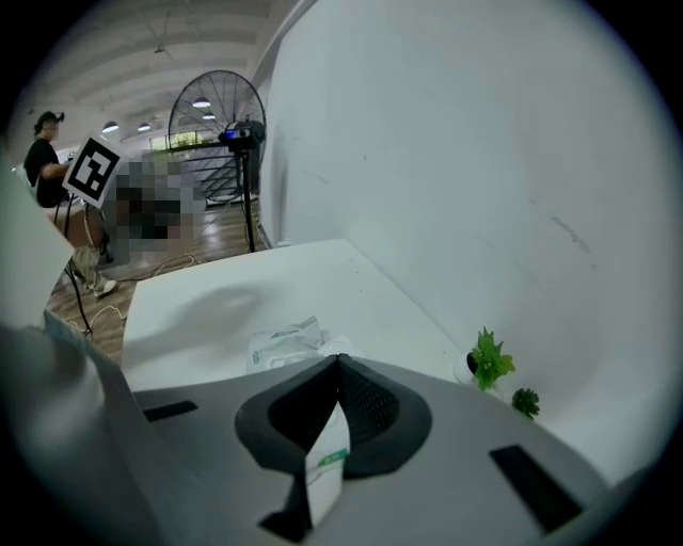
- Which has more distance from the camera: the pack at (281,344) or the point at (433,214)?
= point at (433,214)
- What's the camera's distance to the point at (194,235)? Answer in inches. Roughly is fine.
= 59
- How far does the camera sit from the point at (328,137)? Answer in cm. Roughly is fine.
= 47
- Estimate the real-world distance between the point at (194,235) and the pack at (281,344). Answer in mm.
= 2178
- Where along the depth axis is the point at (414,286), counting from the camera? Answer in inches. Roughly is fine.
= 14
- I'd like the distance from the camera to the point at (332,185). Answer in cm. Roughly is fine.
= 52
